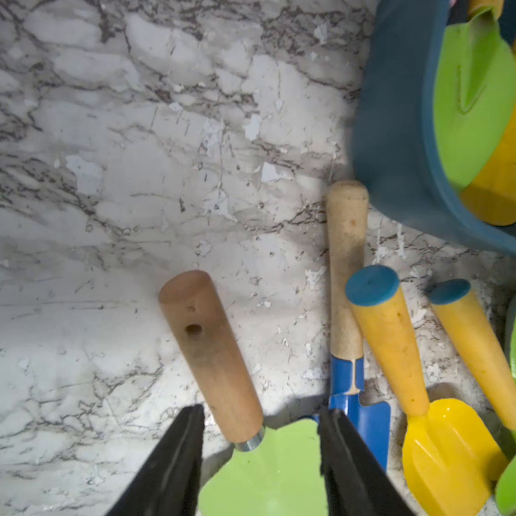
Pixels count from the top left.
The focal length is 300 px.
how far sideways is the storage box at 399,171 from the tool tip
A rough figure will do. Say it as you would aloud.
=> right: six centimetres
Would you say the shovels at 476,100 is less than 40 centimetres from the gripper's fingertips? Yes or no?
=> yes
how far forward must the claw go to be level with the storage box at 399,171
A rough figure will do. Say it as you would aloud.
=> eight centimetres
